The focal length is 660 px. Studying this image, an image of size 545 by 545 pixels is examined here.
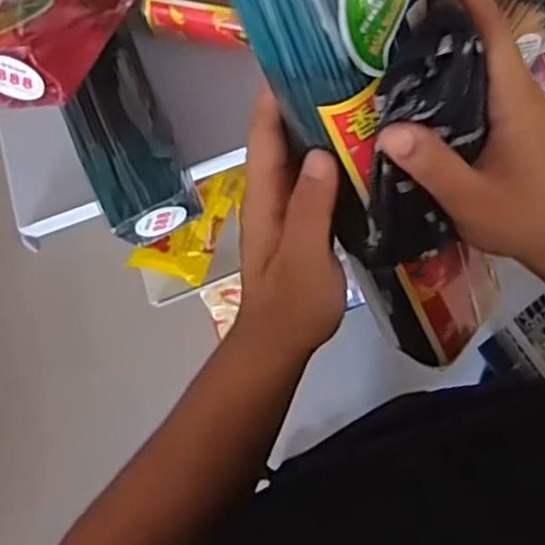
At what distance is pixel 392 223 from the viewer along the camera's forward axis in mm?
291

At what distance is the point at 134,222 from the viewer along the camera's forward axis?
1.815 feet

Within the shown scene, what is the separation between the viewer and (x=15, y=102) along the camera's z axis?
519 mm

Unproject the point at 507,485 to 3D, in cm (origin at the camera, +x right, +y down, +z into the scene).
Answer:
(16.9, 14.9, 48.3)

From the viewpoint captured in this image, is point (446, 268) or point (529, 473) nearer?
point (446, 268)

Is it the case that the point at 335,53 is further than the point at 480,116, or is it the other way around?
the point at 480,116

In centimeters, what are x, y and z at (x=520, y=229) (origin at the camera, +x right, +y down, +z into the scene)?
(11.4, -1.9, 29.1)

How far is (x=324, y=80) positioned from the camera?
10.19 inches

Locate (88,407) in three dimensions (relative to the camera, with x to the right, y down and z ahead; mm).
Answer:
(-404, 291, 1734)

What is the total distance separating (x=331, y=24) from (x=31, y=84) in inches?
12.78

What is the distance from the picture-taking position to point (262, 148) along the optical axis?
312 millimetres

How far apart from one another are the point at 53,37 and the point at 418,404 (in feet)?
1.23

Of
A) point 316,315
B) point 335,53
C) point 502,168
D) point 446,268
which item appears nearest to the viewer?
point 335,53

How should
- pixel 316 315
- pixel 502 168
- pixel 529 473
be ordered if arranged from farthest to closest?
pixel 529 473 → pixel 316 315 → pixel 502 168

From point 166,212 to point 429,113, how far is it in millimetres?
331

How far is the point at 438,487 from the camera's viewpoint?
493 mm

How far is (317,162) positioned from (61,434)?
1.58 m

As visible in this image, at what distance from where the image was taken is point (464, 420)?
1.627 ft

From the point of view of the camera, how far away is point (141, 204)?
21.34 inches

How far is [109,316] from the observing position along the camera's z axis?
171.9 cm

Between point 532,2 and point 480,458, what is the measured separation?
1.219ft

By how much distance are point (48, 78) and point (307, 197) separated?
0.917ft

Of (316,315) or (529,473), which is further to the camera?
(529,473)
